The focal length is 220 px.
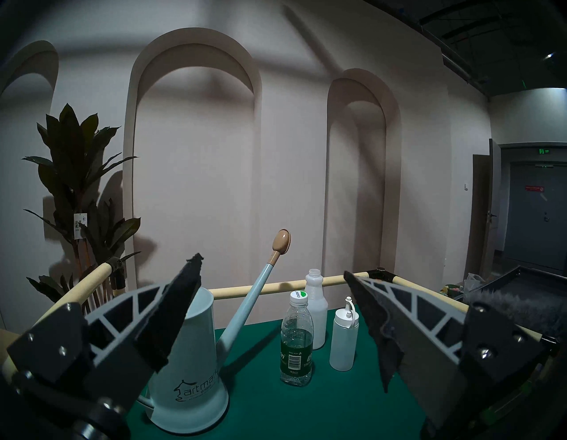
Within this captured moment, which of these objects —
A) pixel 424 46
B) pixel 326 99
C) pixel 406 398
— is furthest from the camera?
pixel 424 46

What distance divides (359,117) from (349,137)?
9.16 inches

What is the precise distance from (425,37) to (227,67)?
2311mm

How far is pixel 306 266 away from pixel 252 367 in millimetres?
1168

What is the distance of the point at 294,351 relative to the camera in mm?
364

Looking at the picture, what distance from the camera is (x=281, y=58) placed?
1364 millimetres

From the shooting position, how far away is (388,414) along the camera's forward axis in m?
0.297

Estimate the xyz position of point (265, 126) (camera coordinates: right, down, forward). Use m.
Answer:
(-0.083, -0.593, 1.369)

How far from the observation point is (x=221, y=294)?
529mm

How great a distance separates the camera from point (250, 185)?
1.551 metres

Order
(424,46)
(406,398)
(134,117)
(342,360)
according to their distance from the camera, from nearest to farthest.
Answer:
(406,398) < (342,360) < (134,117) < (424,46)

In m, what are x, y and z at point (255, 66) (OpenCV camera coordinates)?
(-0.149, -0.992, 1.315)

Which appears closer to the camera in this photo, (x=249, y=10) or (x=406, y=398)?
(x=406, y=398)

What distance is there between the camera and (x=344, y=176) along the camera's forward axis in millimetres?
1859

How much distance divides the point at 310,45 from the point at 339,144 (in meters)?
0.797

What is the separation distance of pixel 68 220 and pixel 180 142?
0.798m

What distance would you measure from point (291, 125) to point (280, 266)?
968mm

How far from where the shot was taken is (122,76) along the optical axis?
1.033 metres

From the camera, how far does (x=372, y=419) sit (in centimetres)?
29.1

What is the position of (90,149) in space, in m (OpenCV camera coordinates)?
(-0.866, -0.317, 0.852)

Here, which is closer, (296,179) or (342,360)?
(342,360)

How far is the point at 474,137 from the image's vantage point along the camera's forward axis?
275.3cm
